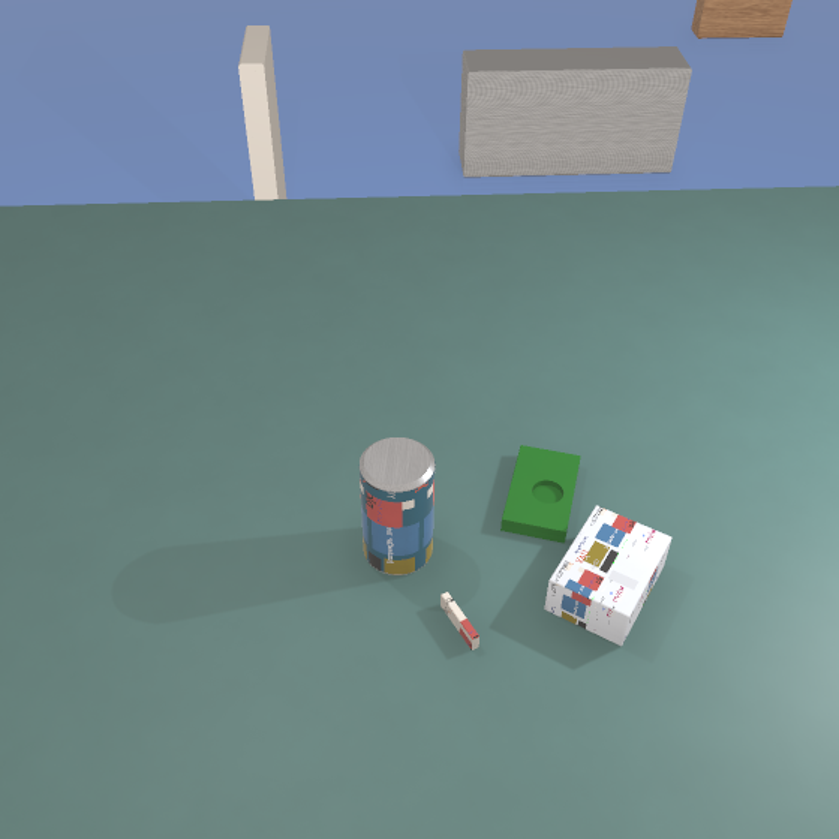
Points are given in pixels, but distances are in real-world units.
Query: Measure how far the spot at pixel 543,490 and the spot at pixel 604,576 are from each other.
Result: 14.2 cm.
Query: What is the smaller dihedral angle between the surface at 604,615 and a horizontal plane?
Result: 89°.
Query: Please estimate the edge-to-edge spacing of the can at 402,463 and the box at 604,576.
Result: 11.7 cm.
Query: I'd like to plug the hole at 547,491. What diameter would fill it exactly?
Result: 3.1 cm.
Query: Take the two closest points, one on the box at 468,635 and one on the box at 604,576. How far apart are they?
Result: 7.3 cm.
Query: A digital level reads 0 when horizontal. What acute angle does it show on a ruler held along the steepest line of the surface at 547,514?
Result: 0°.
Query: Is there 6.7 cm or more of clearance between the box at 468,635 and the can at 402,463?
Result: No.
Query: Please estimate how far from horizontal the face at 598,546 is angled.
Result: 0°.
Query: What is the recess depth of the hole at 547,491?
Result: 0.7 cm.
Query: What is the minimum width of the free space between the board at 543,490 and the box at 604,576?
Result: 1.7 cm.
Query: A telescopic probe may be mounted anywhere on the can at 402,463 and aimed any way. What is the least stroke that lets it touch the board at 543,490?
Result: 6.9 cm.
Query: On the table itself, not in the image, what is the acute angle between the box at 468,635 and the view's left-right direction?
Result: 61°.
